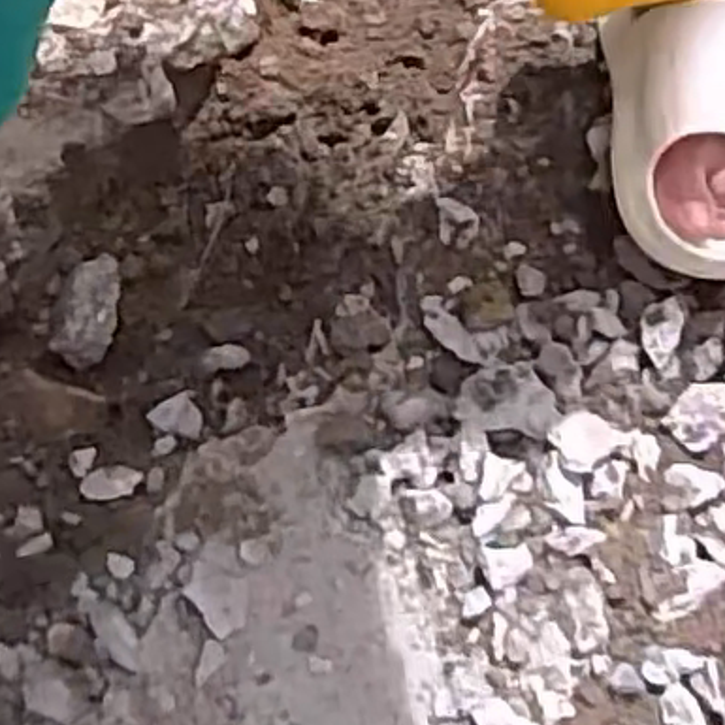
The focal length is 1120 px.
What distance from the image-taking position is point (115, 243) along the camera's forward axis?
0.740m

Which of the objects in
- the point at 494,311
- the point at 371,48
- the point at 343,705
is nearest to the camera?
the point at 343,705

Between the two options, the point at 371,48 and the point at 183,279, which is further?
the point at 371,48

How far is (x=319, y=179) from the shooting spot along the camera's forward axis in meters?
0.775

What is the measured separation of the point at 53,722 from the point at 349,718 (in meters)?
0.147

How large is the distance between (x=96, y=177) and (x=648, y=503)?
404 millimetres

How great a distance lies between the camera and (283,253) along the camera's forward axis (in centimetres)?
75.0

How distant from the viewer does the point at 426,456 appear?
0.616 metres

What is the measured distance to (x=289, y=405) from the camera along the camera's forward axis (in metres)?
0.674

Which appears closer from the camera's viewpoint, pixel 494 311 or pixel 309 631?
pixel 309 631

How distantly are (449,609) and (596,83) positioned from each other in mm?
365

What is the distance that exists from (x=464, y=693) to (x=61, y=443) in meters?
0.271

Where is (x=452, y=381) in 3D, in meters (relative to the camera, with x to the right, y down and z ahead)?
(0.050, 0.009, 0.639)

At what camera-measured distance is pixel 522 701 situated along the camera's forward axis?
0.581 m

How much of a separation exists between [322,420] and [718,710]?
0.815 feet

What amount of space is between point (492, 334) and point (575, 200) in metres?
0.112

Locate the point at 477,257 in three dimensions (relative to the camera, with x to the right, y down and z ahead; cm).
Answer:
(6.9, -6.6, 68.5)

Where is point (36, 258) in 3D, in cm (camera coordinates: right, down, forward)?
(-20.8, -6.7, 70.5)

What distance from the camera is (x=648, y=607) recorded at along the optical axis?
57.8 cm

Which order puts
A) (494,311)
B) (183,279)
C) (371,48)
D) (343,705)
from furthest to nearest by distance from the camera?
(371,48)
(183,279)
(494,311)
(343,705)

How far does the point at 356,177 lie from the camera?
776 mm

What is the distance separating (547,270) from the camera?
26.93 inches
